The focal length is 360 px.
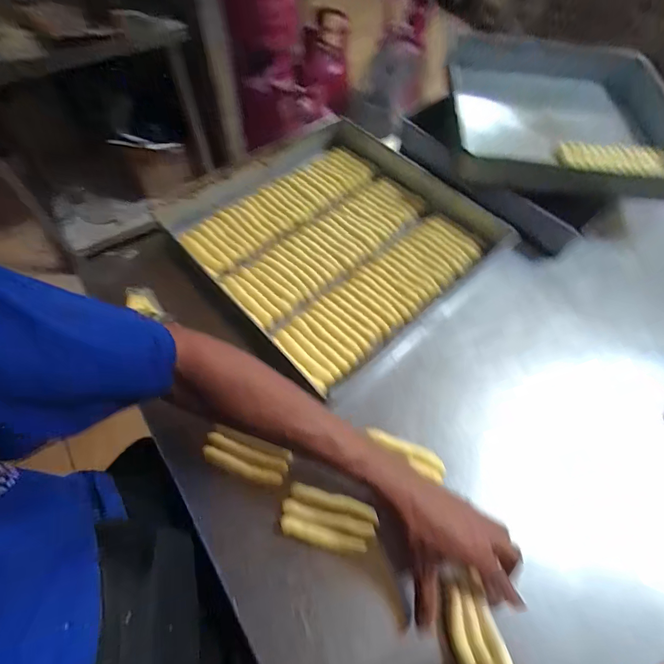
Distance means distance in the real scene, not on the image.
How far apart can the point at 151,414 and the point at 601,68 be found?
120.8 centimetres

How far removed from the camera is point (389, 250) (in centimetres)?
61.2

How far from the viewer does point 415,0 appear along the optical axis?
2059 millimetres

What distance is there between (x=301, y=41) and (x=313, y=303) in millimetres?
1917

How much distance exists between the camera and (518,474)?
473 mm

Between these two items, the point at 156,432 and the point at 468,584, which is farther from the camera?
the point at 156,432

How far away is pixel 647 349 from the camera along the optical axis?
0.55 m

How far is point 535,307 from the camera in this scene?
56.7cm

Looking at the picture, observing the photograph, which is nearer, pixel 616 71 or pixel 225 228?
pixel 225 228

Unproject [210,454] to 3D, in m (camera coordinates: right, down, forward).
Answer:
(-0.144, 0.146, 0.428)

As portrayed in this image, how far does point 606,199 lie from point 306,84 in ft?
5.22

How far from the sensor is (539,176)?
2.005ft

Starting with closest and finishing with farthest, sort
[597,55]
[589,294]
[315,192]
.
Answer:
[589,294] < [315,192] < [597,55]

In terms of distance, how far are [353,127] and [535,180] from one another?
35.5 centimetres

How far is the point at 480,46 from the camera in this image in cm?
83.3

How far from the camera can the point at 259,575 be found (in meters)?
0.38

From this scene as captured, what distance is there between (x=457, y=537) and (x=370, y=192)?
22.76 inches

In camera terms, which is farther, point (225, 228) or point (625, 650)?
point (225, 228)

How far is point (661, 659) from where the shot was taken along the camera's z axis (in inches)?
14.47

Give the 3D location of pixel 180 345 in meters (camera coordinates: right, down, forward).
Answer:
(-0.138, 0.012, 0.327)

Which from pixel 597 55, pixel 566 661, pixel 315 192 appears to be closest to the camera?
pixel 566 661

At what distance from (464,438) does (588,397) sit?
0.654 ft

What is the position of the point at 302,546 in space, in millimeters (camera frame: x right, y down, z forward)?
(-32, 233, 391)
